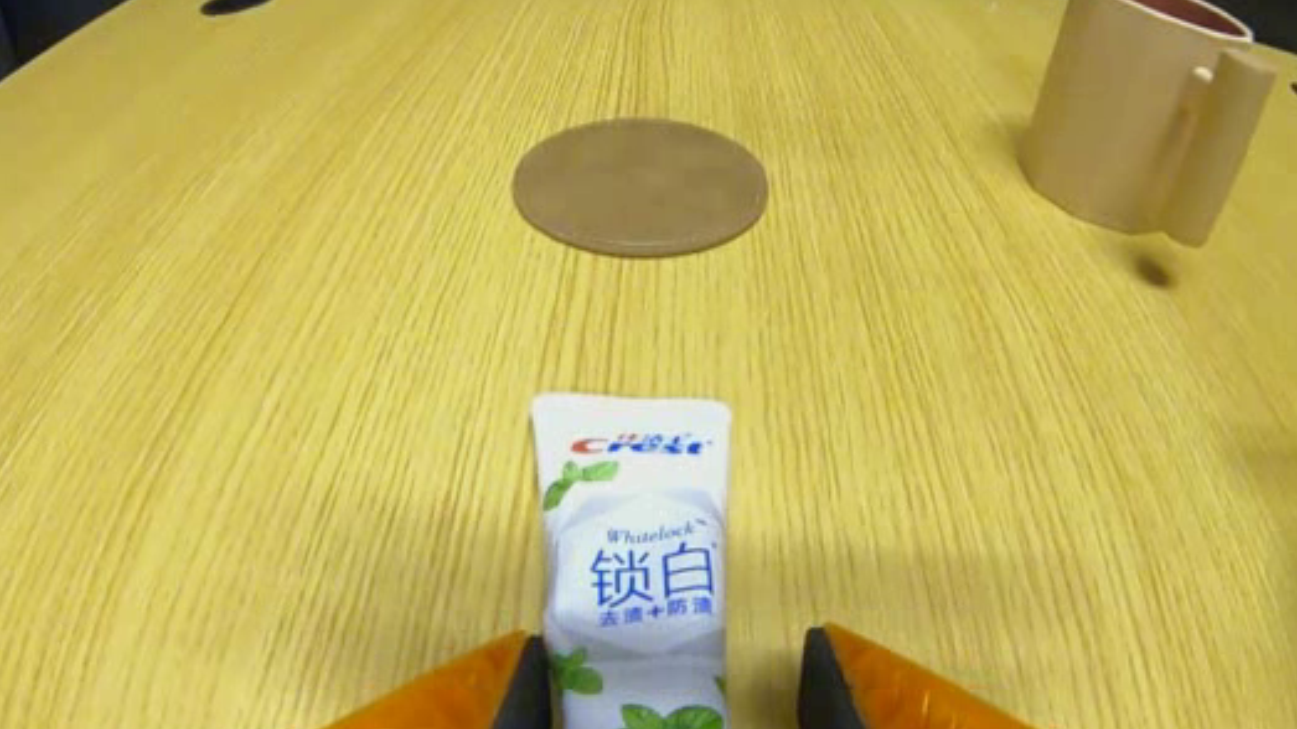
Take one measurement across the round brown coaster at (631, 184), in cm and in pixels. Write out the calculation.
Actual size: about 9.0 cm
Opposite edges: (514, 187), (767, 187)
Apparent size = 767 - 514 = 253 px
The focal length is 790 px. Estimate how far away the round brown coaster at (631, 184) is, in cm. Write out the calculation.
Depth = focal length * actual size / apparent size = 790 * 9.0 / 253 = 28.1 cm
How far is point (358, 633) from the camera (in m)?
0.151
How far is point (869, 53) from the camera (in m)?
0.397
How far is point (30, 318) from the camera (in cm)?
20.7
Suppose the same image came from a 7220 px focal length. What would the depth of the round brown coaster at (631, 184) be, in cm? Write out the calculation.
Depth = focal length * actual size / apparent size = 7220 * 9.0 / 253 = 256.8 cm
